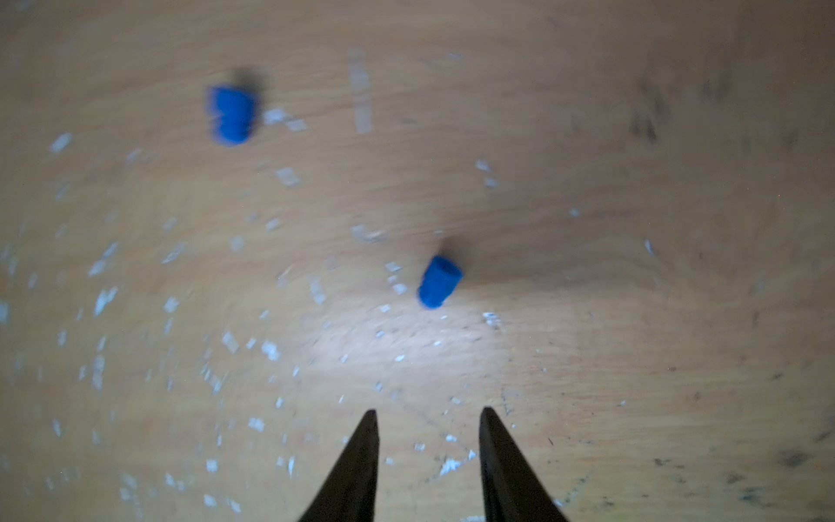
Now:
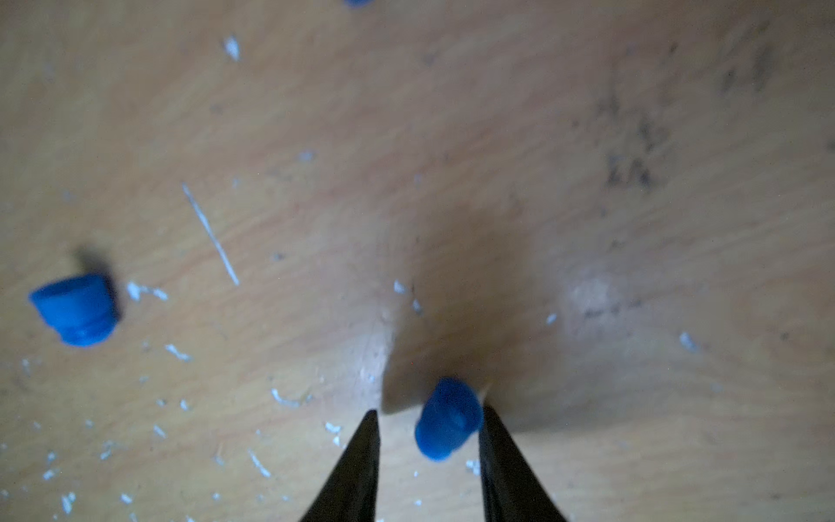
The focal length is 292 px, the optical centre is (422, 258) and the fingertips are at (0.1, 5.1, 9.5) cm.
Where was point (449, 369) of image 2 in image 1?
[495, 235]
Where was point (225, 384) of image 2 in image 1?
[316, 213]
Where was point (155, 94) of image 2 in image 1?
out of view
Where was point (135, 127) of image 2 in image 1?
out of view
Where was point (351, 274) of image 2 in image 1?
[453, 148]
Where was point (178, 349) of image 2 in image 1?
[289, 175]
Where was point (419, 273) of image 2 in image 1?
[500, 159]
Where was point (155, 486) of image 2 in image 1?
[206, 297]
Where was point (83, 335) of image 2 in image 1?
[226, 134]
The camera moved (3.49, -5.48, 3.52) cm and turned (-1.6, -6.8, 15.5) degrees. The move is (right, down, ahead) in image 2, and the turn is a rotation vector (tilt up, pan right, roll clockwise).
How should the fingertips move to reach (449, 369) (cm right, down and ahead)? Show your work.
In image 1: (495, 235)
Lens distortion: small
Without the rotation = (495, 235) rotated by (1.6, 6.8, -15.5) degrees = (523, 202)
Disparity in y = 202 − 369 = -167 px
Pixels from centre = 202 − 258 = -56 px
Depth = (focal length × move down − pixels from centre × move ahead) / disparity = (292 × (-5.48) − (-56) × 3.52) / (-167) = (-1600.16 − (-197.12)) / (-167) = -1403.04 / (-167) = 8.4 cm
Right of the camera ≈ 0.8 cm
Down from the camera ≈ 3.0 cm
Offset = (right, down, depth) − fingertips = (0.8, 3.0, 8.4) − (0.1, 5.1, 9.5) = (0.7, -2.1, -1.1) cm
Would the fingertips close on that exact spot? no
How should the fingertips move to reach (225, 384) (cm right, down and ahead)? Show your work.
In image 1: (316, 213)
Lens distortion: small
Without the rotation = (316, 213) rotated by (1.6, 6.8, -15.5) degrees = (344, 231)
Disparity in y = 231 − 384 = -153 px
Pixels from centre = 231 − 258 = -27 px
Depth = (focal length × move down − pixels from centre × move ahead) / disparity = (292 × (-5.48) − (-27) × 3.52) / (-153) = (-1600.16 − (-95.04)) / (-153) = -1505.12 / (-153) = 9.8 cm
Right of the camera ≈ -6.6 cm
Down from the camera ≈ 4.0 cm
Offset = (right, down, depth) − fingertips = (-6.6, 4.0, 9.8) − (0.1, 5.1, 9.5) = (-6.7, -1.1, 0.3) cm
Would the fingertips close on that exact spot? no
